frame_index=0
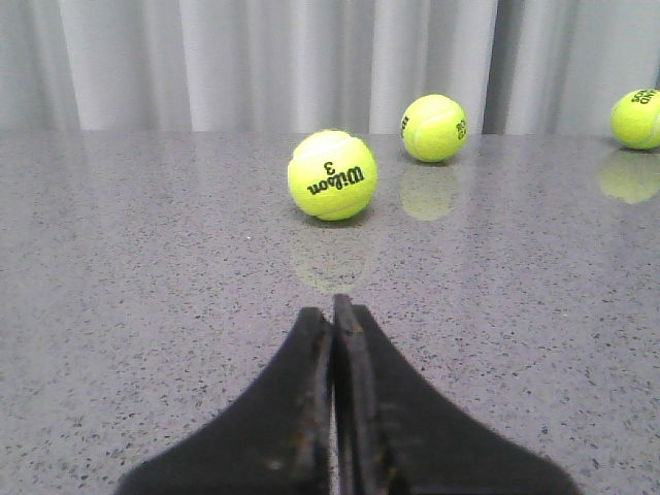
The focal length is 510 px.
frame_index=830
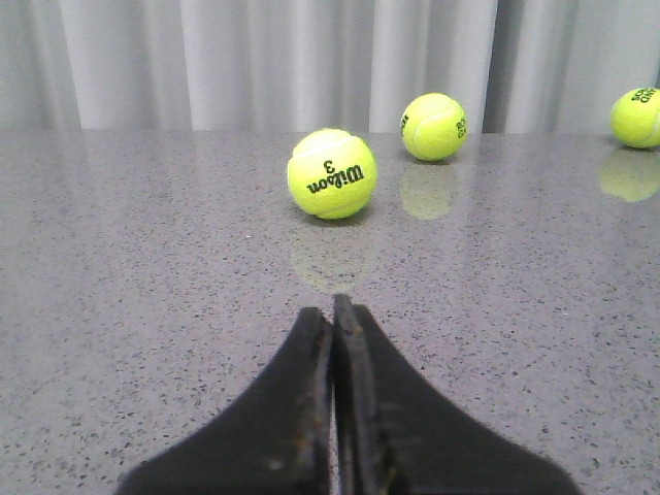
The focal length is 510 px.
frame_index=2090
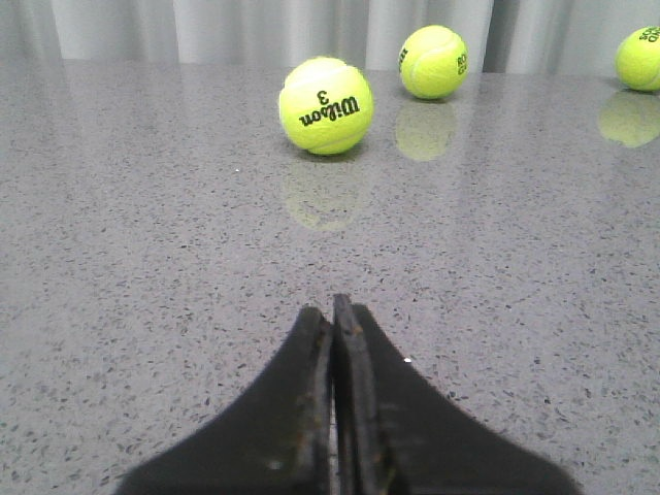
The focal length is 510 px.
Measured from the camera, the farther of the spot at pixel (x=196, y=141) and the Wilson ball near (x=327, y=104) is the spot at pixel (x=196, y=141).
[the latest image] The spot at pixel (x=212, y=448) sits 0.062 metres from the camera.
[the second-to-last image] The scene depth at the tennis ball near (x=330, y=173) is 0.345 metres.
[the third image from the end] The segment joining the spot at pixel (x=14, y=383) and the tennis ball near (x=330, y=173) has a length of 0.212 metres.
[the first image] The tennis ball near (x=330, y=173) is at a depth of 0.346 metres.
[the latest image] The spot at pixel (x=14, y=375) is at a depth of 0.182 metres.
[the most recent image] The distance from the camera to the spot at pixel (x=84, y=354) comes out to 0.191 metres.
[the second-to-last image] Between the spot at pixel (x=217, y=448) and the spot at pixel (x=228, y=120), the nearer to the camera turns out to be the spot at pixel (x=217, y=448).
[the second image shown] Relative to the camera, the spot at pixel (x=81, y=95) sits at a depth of 0.603 metres.
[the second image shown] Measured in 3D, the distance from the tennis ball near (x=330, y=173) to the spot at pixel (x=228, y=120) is 0.325 metres.
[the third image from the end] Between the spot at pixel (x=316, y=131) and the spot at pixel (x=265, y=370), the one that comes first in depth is the spot at pixel (x=265, y=370).
